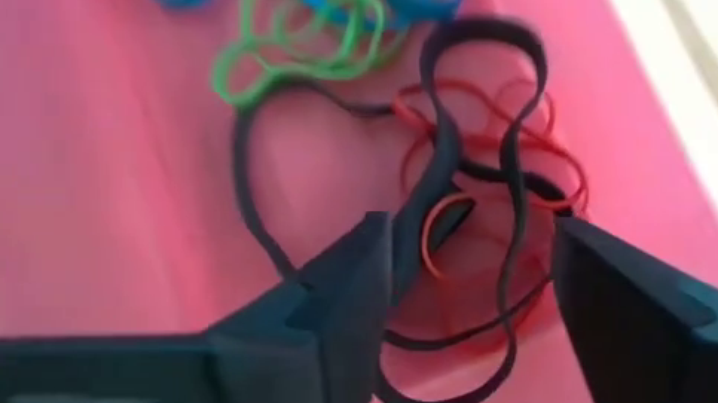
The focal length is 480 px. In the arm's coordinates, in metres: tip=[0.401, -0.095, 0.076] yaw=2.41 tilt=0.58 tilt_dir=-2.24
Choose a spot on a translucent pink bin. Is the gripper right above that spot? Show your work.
Translucent pink bin: pixel (119, 252)
Spot straight below the gripper: (467, 240)
Error right in the picture ≈ -0.136 m
Error up in the picture ≈ -0.006 m
Picture right, in the arm's axes = (cos(yaw), sin(yaw)) = (cos(2.41), sin(2.41)) = (-0.744, 0.668)
Picture up, in the arm's axes = (-sin(yaw), cos(yaw)) = (-0.668, -0.744)
Move = error right × picture right + error up × picture up = -0.136 × (-0.744, 0.668) + (-0.006) × (-0.668, -0.744) = (0.105, -0.086) m
New position = tip + move = (0.401, -0.095) + (0.105, -0.086) = (0.506, -0.181) m
Length of the move = √(0.105² + (-0.086)²) = 0.136 m
Lined up (within 0.02 m)? 0.136 ≥ 0.02, so no
